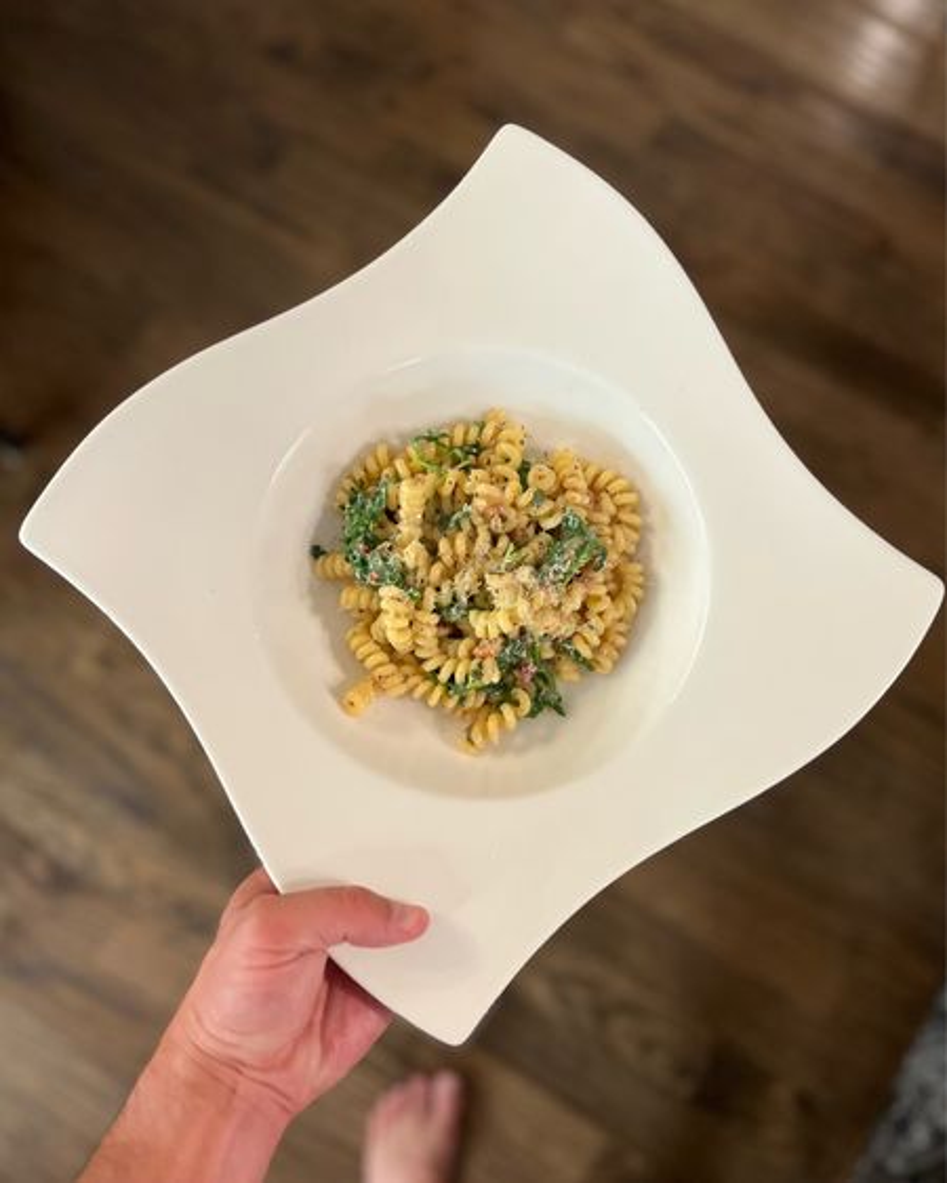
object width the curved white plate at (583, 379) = 27.2cm
